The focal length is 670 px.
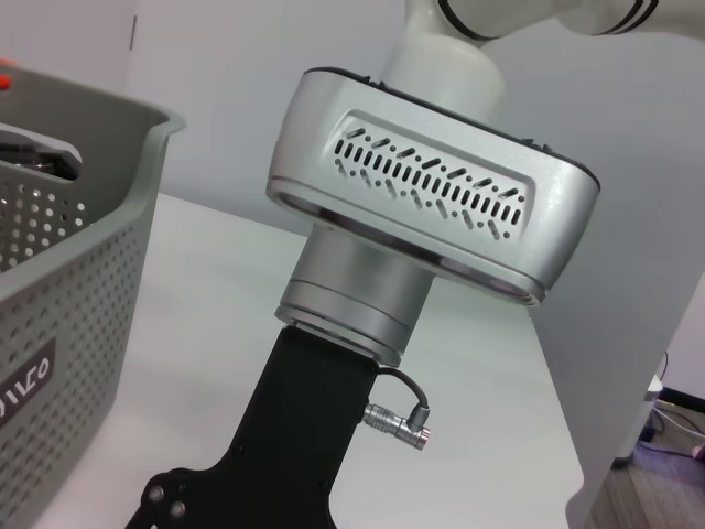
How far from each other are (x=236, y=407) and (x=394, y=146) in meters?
0.304

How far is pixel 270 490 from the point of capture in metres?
0.263

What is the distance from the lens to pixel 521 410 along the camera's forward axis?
1.994 feet

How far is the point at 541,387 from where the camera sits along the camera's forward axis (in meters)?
0.664

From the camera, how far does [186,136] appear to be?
3.003ft

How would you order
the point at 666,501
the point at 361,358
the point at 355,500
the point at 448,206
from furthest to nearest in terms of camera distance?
the point at 666,501
the point at 355,500
the point at 361,358
the point at 448,206

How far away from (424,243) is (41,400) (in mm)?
183

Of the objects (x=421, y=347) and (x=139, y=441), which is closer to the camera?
(x=139, y=441)

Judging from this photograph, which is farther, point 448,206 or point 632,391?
point 632,391

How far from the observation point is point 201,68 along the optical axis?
0.882 meters

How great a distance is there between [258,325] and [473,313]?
292 mm

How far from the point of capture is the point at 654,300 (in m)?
0.903

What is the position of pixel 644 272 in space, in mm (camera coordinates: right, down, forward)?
(395, 5, 892)

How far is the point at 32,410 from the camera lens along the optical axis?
0.291m

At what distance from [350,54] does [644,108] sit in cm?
36.8

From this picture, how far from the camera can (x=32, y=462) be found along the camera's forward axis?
0.308 meters

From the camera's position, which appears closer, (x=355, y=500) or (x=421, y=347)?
(x=355, y=500)

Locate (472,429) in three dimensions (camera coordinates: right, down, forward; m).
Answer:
(0.104, 0.132, 0.553)

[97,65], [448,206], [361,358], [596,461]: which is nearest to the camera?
[448,206]

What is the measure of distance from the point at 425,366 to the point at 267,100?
0.441 meters

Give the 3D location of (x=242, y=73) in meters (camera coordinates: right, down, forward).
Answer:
(-0.133, -0.255, 0.879)

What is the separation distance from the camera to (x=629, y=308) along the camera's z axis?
2.988 feet

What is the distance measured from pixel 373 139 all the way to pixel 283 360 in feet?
0.324
